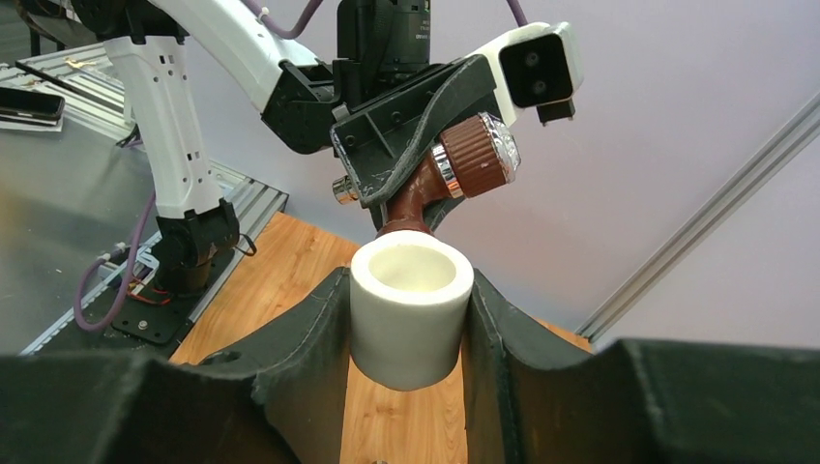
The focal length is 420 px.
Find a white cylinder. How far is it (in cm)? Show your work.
Location: (411, 273)
Endpoints: (388, 387), (420, 232)
Size in the image = sqrt((420 - 388)^2 + (387 - 232)^2) = 158 px
Real size: about 4.7 cm
Depth = focal length * real size / size in the image = 420 * 4.7 / 158 = 12.5 cm
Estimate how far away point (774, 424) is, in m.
0.03
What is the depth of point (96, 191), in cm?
64.6
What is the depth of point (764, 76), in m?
0.63
